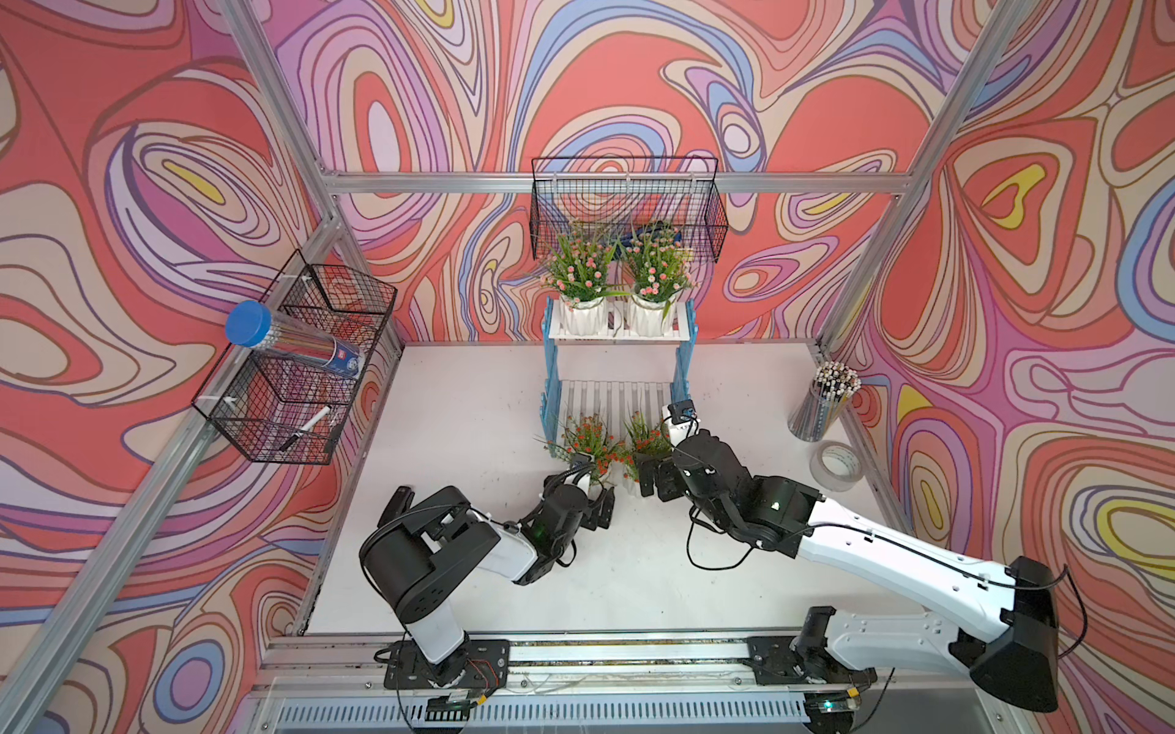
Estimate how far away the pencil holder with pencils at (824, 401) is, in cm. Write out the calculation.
Real size ≈ 18.6 cm
Edges: (800, 435), (847, 367)
Size in the image = √((847 − 800)² + (435 − 367)²) = 83 px
Focal length ≈ 450 px
Depth = focal length × real size / size in the image = 450 × 18.6 / 83 = 100.8 cm
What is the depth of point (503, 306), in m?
1.168
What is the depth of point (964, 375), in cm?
80.1
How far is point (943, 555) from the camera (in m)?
0.449
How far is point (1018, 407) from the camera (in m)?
0.700
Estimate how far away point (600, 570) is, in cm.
85.0
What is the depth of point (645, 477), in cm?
66.6
